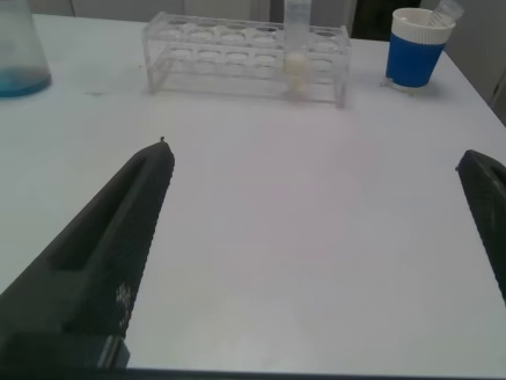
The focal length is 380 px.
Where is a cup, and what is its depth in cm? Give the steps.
Position in the image: (419, 38)
Opposite edges: (415, 87), (424, 9)
Apparent size = sqrt((424 - 415)^2 + (87 - 9)^2) = 79 px
Actual size: about 10.1 cm
Distance from the camera = focal length * actual size / apparent size = 380 * 10.1 / 79 = 48.6 cm
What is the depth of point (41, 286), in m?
0.068
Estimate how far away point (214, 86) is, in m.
0.473
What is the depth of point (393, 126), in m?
0.434
